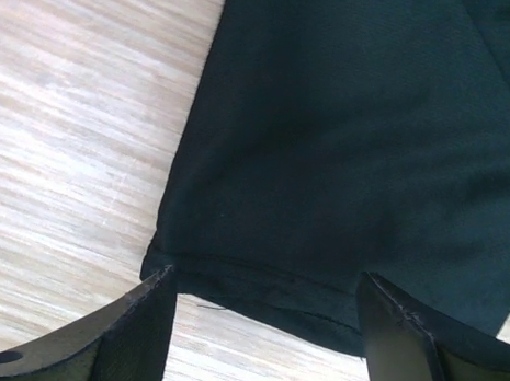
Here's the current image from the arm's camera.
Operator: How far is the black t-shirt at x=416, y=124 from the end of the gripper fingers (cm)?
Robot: About 7.5 cm
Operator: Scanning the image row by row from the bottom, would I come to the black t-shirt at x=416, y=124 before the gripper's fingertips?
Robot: No
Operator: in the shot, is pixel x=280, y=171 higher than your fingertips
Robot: Yes
